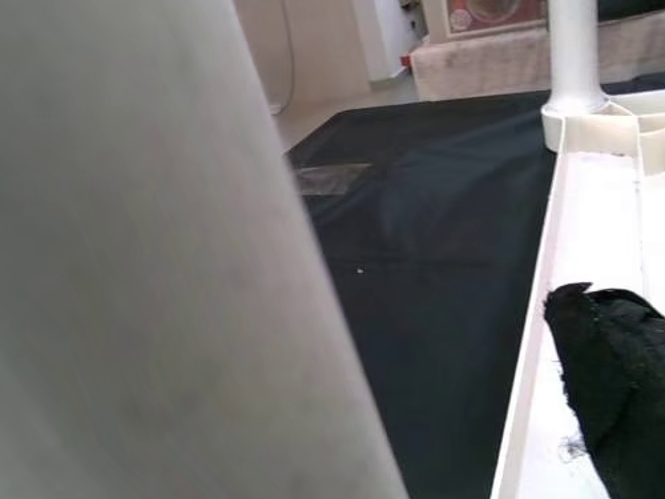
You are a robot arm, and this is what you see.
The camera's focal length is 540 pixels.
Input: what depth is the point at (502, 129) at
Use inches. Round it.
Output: The z-distance from the camera to the point at (502, 129) is 21in.
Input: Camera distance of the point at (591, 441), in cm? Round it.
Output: Relative to the camera, the point at (591, 441) sits at a depth of 8cm.
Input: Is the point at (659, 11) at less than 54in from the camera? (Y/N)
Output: Y.
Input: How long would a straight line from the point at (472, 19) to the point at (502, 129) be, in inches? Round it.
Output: The actual distance between the point at (472, 19) and the point at (502, 129) is close to 19in.
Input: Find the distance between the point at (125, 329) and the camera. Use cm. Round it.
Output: The point at (125, 329) appears at a camera distance of 5cm.
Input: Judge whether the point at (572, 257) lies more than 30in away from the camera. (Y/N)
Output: N.
